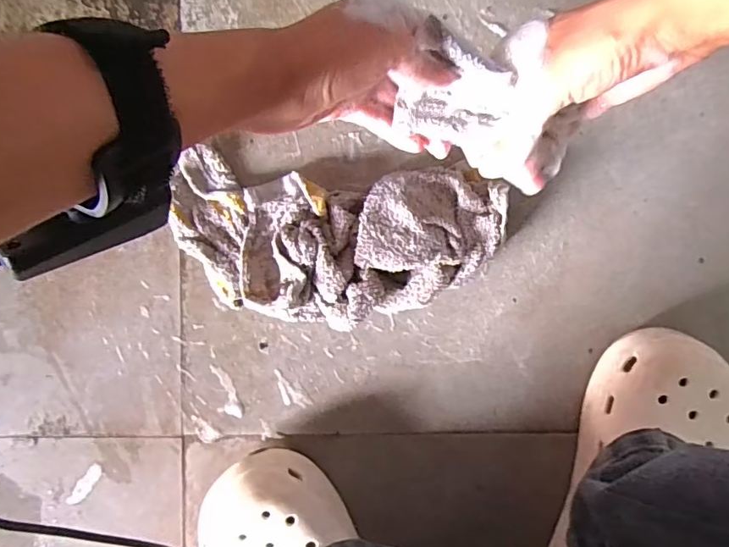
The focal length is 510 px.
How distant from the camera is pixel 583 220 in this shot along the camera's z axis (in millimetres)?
412

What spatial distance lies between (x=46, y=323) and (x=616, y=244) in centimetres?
46.6

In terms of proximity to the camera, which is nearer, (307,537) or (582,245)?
(307,537)

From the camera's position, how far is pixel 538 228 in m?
0.41

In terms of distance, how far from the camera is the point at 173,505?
42.1 cm

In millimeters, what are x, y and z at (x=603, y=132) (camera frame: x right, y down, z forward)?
(192, -114, 405)

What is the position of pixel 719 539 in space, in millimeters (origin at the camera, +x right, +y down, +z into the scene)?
(179, 134, 260)

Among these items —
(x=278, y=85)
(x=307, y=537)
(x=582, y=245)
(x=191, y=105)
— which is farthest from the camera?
(x=582, y=245)

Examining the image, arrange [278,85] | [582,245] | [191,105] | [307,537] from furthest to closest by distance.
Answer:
[582,245], [307,537], [278,85], [191,105]

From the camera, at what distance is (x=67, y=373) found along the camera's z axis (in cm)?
41.5

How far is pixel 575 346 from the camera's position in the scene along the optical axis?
419mm

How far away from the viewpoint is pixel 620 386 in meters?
0.39

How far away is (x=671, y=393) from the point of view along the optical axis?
0.37 meters

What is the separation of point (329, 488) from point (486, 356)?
0.17m

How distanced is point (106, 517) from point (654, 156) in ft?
1.75

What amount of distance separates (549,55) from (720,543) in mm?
260

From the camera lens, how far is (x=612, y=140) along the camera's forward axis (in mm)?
407

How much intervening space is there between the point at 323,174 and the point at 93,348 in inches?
9.16

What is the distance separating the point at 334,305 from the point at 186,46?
0.23 meters

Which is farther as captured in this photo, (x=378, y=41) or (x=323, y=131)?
(x=323, y=131)

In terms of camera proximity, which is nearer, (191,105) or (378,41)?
(191,105)

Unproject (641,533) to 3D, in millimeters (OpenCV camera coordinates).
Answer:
(163, 153, 304)

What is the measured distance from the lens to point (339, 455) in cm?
42.4
